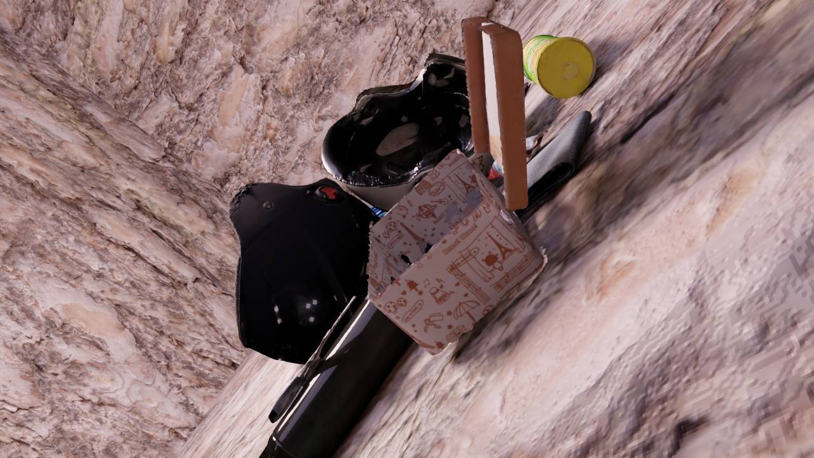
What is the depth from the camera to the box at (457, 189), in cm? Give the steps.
Edges: (521, 40), (395, 324)
True span across the line of sight ≈ 27.3 cm
Span in pixels = √((521 - 395)² + (324 - 40)²) = 311 px
Focal length ≈ 580 px
Distance = focal length · true span / span in pixels = 580 · 27.3 / 311 = 50.9 cm
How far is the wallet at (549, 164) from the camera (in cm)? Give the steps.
Edges: (589, 112), (519, 217)
True span across the line of sight ≈ 13.0 cm
Span in pixels = √((589 - 519)² + (217 - 112)²) = 126 px
Distance = focal length · true span / span in pixels = 580 · 13.0 / 126 = 59.8 cm
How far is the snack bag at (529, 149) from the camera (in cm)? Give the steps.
Edges: (487, 176), (542, 137)
True span across the line of sight ≈ 8.2 cm
Span in pixels = √((542 - 487)² + (176 - 137)²) = 67 px
Distance = focal length · true span / span in pixels = 580 · 8.2 / 67 = 71.0 cm
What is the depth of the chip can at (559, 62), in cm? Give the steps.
Edges: (523, 65), (596, 65)
True span across the line of sight ≈ 9.9 cm
Span in pixels = 596 - 523 = 73 px
Distance = focal length · true span / span in pixels = 580 · 9.9 / 73 = 78.7 cm
